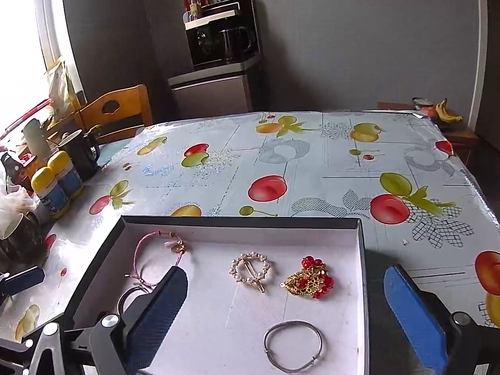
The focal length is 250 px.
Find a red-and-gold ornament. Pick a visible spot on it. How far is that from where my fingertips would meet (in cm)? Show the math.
Where the fingertips would meet: at (285, 269), depth ≈ 12.9 cm
Red-and-gold ornament: at (314, 280), depth ≈ 21.0 cm
Ahead = object depth − fingertip depth = 21.0 − 12.9 = 8.1 cm
Right of the fingertips ≈ 2.6 cm
Down from the fingertips ≈ 3.4 cm
Straight-line distance = √(ahead² + right² + down²) = √(8.1² + 2.6² + 3.4²) = 9.2 cm
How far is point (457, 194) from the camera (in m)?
0.284
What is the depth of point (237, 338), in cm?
18.6
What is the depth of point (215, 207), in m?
0.327
